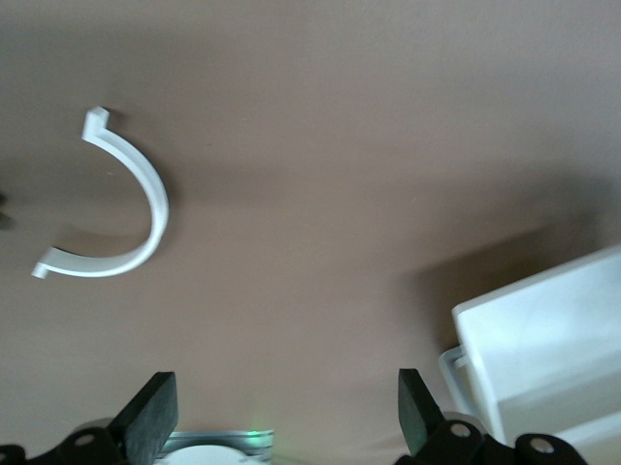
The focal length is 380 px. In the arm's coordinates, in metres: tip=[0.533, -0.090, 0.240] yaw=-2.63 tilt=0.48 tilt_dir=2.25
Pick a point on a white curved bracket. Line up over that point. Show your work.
White curved bracket: at (56, 261)
Spot straight below the gripper: (279, 168)
Offset right in the picture ~ -0.235 m
Offset up in the picture ~ -0.081 m
Picture right, in the arm's axes = (cos(yaw), sin(yaw)) = (cos(-2.63), sin(-2.63)) = (-0.872, -0.490)
Picture up, in the arm's axes = (-sin(yaw), cos(yaw)) = (0.490, -0.872)
Move = offset right * picture right + offset up * picture up = -0.235 * (-0.872, -0.490) + (-0.081) * (0.490, -0.872) = (0.165, 0.186) m
Target = tip + move = (0.533, -0.090) + (0.165, 0.186) = (0.698, 0.096) m
Distance to move = sqrt(0.165**2 + 0.186**2) = 0.249 m
Lined up before moving (within 0.02 m)? 0.249 >= 0.02, so no
